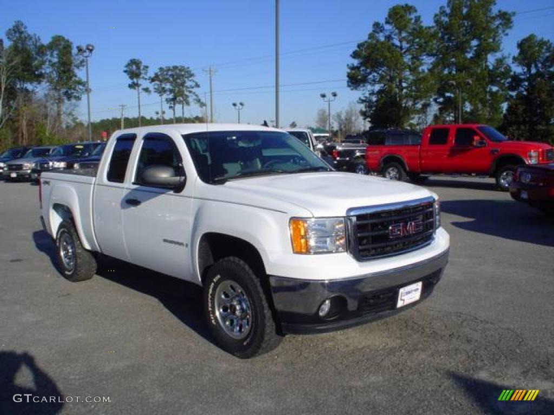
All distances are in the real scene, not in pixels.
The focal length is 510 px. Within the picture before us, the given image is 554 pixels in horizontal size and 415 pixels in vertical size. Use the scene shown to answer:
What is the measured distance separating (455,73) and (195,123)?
52.5 meters

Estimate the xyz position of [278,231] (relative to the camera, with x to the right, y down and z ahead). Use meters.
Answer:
(0.01, 0.17, 3.70)

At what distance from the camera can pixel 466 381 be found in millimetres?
3664

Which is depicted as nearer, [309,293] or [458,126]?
[309,293]

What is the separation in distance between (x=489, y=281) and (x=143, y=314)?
4.00m

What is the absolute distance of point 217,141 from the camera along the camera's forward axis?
4941 mm

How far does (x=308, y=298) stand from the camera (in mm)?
3580

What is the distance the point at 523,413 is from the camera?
3.24m

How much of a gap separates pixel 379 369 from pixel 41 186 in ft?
18.3

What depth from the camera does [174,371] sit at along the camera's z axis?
3938 millimetres

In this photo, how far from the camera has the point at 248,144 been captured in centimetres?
510

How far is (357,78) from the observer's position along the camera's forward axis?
2087 inches

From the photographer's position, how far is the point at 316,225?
11.9 ft

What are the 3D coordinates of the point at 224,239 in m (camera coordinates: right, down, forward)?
(-0.43, 0.27, 4.25)

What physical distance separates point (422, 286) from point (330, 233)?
102 cm

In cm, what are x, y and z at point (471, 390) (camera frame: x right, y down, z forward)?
(133, 126, 353)

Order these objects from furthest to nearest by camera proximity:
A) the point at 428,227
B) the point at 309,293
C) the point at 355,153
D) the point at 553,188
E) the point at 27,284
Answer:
the point at 355,153 → the point at 553,188 → the point at 27,284 → the point at 428,227 → the point at 309,293

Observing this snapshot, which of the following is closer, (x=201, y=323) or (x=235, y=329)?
(x=235, y=329)

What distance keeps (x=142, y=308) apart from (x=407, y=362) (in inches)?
113

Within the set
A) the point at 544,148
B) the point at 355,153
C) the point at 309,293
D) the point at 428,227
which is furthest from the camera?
the point at 355,153

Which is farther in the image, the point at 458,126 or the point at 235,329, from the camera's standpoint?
the point at 458,126

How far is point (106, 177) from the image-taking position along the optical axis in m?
5.75

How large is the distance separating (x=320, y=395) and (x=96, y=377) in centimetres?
170
